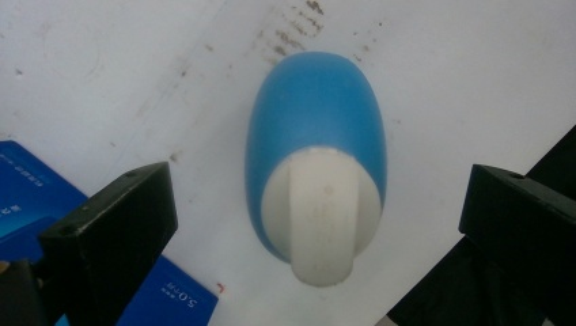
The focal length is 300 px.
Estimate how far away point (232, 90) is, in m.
0.259
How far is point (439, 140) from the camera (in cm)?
26.2
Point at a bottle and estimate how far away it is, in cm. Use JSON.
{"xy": [317, 150], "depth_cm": 8.2}
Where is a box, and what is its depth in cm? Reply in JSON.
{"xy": [173, 302], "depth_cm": 25.1}
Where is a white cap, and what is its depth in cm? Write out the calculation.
Position in the image: (321, 198)
Opposite edges: (281, 253), (363, 170)
Size in the image = √((363 − 281)² + (253 − 170)²) = 117 px
True size ≈ 3.1 cm
Distance = focal length × true size ÷ size in the image = 300 × 3.1 ÷ 117 = 7.9 cm
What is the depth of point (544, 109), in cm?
25.5
